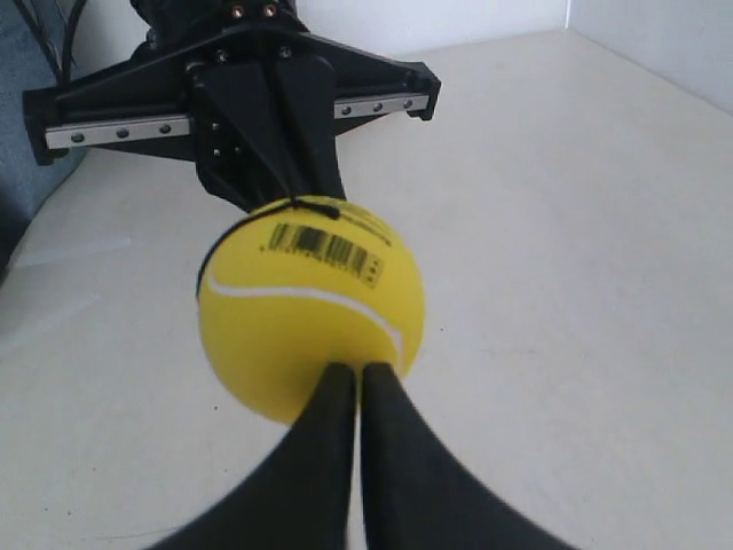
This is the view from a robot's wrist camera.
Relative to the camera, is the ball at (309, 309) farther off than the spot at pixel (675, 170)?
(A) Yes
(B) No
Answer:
B
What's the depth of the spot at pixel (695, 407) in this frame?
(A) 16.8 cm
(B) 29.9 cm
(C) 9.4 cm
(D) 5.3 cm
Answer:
B
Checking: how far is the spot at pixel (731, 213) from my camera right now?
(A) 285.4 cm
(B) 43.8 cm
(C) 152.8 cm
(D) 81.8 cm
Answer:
B
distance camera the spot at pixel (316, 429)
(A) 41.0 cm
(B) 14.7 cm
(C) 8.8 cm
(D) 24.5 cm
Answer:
C
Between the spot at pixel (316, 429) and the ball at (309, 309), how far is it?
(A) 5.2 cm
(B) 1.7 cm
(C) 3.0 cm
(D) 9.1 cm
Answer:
C
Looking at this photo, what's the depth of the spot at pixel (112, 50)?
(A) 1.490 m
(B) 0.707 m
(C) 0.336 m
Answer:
B
